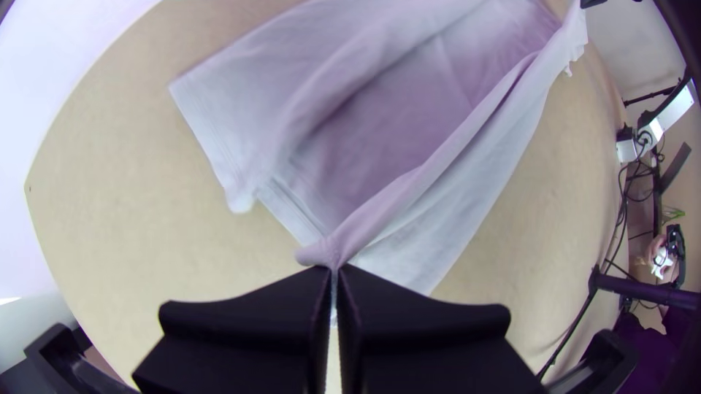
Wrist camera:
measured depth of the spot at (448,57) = 21.2 cm.
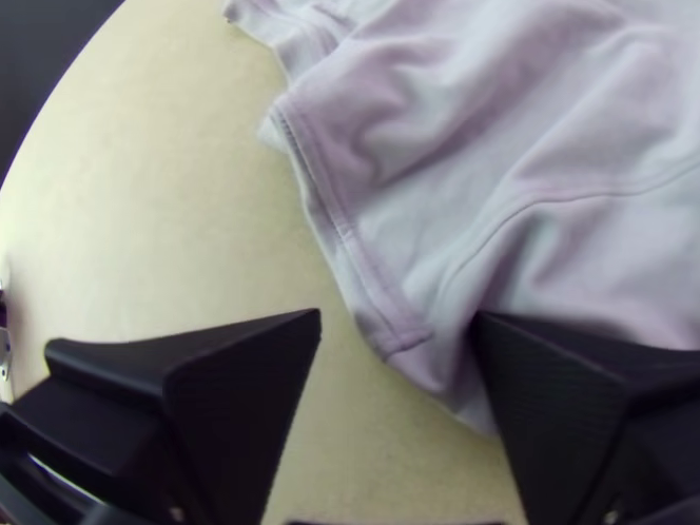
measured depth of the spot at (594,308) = 8.6 cm.
